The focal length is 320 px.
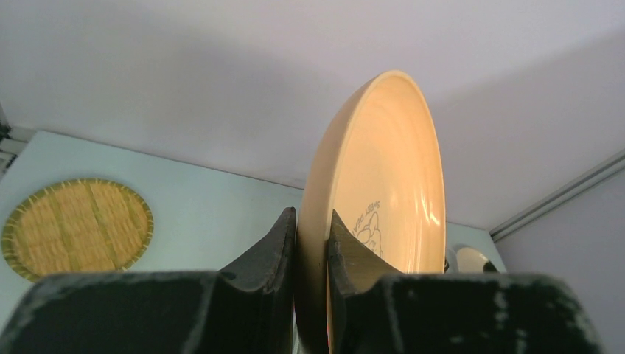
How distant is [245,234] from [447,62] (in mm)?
456

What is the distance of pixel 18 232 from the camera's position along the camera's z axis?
0.427 metres

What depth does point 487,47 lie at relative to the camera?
0.488m

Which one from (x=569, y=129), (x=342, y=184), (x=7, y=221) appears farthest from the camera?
(x=569, y=129)

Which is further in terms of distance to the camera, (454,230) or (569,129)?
(454,230)

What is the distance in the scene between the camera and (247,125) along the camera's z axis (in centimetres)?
57.3

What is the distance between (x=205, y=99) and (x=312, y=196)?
466 millimetres

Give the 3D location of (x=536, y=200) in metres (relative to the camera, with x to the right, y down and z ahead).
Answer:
(0.589, 0.059, 0.833)

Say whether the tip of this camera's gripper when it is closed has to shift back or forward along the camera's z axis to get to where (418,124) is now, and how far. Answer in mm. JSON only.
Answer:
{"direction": "forward", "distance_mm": 62}

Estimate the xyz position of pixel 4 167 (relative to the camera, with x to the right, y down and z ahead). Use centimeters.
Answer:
(-48.8, -1.6, 49.5)

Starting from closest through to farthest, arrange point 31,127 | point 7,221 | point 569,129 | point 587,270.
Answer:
point 7,221, point 31,127, point 569,129, point 587,270

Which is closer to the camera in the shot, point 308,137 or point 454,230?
point 308,137

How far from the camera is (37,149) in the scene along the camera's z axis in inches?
20.48

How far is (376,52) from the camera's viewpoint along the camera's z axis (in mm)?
482

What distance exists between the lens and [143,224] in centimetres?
50.4

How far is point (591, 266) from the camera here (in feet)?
2.397

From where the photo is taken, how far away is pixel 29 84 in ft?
1.581

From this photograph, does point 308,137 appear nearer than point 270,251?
No

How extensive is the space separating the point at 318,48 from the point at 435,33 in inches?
6.83

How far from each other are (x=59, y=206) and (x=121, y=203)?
81mm

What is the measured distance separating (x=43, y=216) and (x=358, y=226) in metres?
0.494

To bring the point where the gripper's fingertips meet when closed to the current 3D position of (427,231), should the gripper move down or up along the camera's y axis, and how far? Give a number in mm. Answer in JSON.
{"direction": "down", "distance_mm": 24}

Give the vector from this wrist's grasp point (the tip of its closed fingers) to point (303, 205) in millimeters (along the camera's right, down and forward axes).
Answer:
(-3, -7, -29)

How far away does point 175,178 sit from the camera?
23.55 inches

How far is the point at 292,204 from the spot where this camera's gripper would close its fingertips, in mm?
536

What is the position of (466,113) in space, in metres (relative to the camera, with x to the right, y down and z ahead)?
(0.283, -0.121, 0.587)

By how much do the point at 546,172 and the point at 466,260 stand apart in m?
0.283
